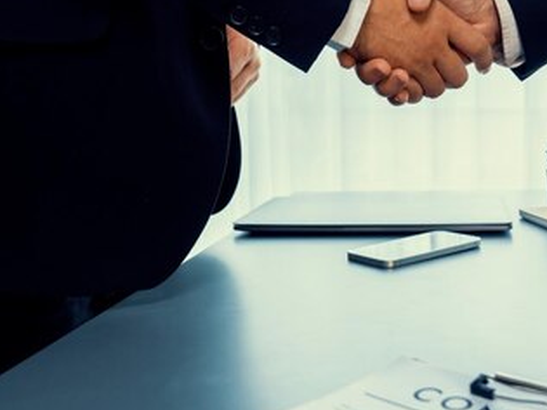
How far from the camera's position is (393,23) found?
1.05 metres

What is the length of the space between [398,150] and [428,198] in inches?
38.5

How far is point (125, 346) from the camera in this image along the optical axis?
566mm

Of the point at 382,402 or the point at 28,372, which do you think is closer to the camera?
the point at 382,402

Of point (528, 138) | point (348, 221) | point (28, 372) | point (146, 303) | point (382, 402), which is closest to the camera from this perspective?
point (382, 402)

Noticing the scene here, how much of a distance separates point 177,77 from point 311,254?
0.75ft

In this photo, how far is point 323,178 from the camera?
217 cm

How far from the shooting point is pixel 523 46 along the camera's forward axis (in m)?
1.12

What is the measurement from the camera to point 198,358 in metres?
0.53

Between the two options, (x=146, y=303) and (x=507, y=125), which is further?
(x=507, y=125)

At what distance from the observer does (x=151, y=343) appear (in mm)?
570

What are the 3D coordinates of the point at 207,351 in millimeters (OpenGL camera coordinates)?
(-44, -99, -548)

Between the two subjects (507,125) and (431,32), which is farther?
(507,125)

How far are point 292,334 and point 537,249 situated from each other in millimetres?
376

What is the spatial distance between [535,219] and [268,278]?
415 millimetres

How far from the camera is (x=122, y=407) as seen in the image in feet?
1.50

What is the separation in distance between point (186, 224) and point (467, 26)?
1.77 feet

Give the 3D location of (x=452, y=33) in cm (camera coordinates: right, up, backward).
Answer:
(25, 24, -111)

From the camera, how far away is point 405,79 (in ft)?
3.66

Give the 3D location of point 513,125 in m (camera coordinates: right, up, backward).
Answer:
(0.62, 0.21, -2.04)

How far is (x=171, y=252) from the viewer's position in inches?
31.3

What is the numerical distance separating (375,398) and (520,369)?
0.12m

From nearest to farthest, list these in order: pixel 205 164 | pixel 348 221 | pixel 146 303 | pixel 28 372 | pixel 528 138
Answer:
pixel 28 372
pixel 146 303
pixel 205 164
pixel 348 221
pixel 528 138
